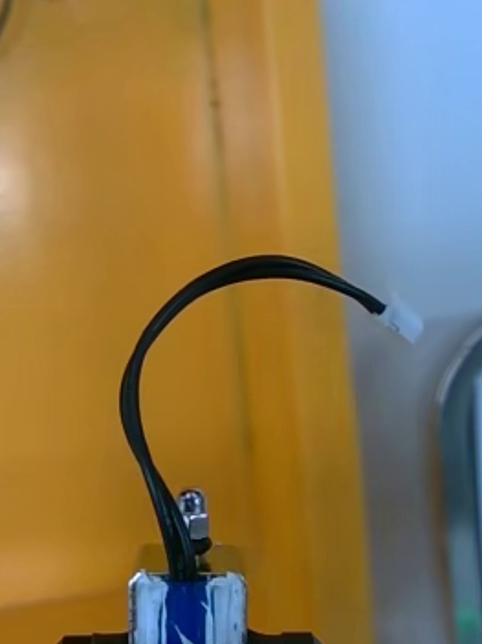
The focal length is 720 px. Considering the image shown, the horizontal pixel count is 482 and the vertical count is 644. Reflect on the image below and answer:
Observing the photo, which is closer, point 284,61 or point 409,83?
point 284,61

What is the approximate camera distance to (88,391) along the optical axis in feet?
0.841

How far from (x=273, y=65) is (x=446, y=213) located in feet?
0.364

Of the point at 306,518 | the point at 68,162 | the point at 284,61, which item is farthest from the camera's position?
the point at 68,162

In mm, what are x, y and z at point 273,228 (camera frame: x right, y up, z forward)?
(9, 26, 202)

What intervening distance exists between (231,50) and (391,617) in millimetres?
221

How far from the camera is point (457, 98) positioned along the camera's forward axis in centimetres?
26.7

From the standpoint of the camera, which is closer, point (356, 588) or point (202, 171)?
point (356, 588)

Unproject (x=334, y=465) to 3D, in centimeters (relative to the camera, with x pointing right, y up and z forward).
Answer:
(2.6, -4.0, 20.6)

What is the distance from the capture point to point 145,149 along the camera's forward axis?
248 mm

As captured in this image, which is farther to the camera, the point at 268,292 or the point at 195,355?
the point at 195,355

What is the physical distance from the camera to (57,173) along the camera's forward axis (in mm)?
244

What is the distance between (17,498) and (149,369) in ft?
0.220

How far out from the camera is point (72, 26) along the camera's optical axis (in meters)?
0.238

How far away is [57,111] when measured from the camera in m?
0.241

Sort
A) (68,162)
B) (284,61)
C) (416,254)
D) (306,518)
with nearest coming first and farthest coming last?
(284,61)
(306,518)
(68,162)
(416,254)

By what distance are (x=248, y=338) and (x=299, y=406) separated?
6.2 centimetres

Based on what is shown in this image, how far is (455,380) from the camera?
250mm

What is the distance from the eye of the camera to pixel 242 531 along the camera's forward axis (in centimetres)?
27.3

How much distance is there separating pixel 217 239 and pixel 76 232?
0.050 m

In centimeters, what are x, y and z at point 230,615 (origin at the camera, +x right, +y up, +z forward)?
(-0.2, -4.0, 9.7)

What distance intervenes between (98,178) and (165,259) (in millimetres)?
37

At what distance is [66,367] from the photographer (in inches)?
9.99
